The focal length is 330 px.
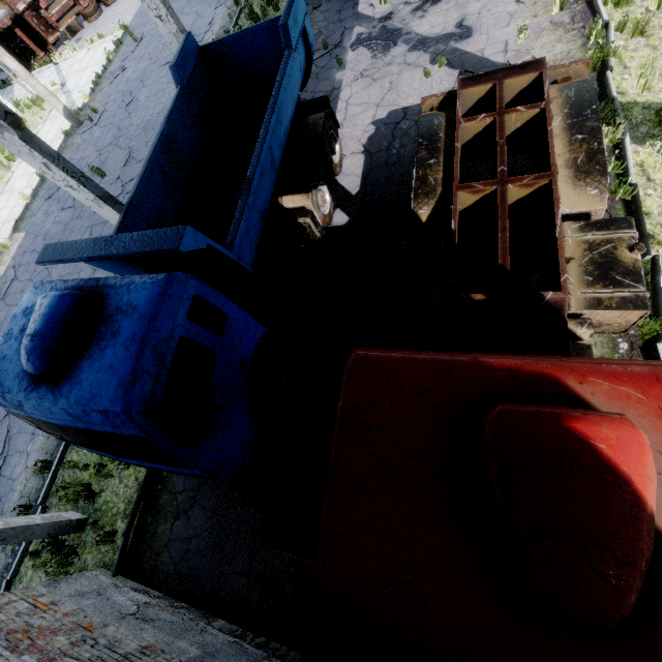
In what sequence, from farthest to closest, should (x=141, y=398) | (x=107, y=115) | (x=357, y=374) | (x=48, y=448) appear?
(x=107, y=115)
(x=48, y=448)
(x=141, y=398)
(x=357, y=374)

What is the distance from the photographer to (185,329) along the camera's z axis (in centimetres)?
385

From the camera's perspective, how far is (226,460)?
4516 millimetres

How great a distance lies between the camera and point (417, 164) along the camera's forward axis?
6016 mm

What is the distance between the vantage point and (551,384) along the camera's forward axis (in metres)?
2.06

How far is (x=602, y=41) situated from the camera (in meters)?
7.35

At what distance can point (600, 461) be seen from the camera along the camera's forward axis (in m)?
1.61

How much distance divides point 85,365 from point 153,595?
204 inches

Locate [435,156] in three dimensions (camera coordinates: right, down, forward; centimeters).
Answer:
(188, -312, 593)

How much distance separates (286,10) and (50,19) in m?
26.3

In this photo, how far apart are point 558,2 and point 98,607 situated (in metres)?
15.7

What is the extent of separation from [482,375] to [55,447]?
1072cm

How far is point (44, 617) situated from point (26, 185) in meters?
18.4

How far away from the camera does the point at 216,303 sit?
429cm

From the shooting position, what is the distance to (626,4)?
7430mm

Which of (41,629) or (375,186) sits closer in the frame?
(41,629)

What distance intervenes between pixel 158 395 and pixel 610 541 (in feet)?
12.2

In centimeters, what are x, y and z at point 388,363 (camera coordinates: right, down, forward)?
(43, 24, 249)

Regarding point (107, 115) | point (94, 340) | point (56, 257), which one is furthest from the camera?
point (107, 115)

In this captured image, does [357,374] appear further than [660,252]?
No

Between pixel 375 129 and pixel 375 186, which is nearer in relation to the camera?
pixel 375 186

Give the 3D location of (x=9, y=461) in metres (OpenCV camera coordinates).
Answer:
(-8.73, 3.55, 8.99)

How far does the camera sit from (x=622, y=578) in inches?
57.4
